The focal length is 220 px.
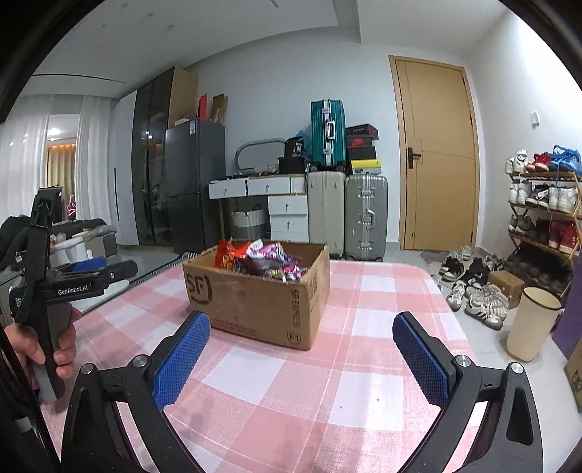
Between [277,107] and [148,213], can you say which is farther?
[148,213]

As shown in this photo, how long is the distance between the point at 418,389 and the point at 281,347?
18.5 cm

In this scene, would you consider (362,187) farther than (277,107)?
No

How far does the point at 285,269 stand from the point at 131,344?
284mm

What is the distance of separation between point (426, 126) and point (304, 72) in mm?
1460

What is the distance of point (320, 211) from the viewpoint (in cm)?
184.8

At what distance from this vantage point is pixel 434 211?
6.781 feet

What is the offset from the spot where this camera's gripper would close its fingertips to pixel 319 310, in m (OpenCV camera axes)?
(0.025, 0.048, 0.186)

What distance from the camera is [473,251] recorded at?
189.8 cm

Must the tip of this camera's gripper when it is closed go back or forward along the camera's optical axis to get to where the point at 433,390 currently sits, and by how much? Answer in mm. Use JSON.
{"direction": "back", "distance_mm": 69}

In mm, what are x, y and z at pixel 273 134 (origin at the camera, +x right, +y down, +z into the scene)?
(-301, -1286, 2192)

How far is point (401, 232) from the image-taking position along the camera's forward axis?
2217 millimetres

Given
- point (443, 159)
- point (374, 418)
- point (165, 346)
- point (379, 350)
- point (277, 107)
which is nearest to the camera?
point (165, 346)

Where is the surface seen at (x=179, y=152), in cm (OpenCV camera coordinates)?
(-128.2, -106.1, 194.2)

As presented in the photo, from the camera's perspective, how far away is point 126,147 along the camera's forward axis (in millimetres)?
2143

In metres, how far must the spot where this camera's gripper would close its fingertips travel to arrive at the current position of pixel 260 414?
0.142

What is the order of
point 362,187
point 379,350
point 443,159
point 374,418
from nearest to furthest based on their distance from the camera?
point 374,418
point 379,350
point 362,187
point 443,159

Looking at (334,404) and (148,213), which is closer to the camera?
(334,404)

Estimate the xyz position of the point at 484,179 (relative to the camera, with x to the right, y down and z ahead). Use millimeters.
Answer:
(2074, -817, 1778)

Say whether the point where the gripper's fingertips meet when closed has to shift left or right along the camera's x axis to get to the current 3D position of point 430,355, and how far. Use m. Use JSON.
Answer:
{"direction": "right", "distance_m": 0.049}

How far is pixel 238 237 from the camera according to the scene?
213.7 centimetres

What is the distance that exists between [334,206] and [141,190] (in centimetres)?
247.6

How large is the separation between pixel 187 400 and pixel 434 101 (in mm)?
2856

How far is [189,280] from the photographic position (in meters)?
0.306

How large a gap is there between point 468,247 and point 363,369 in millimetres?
2383

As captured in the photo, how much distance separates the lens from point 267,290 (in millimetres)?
259

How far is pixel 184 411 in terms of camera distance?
0.550ft
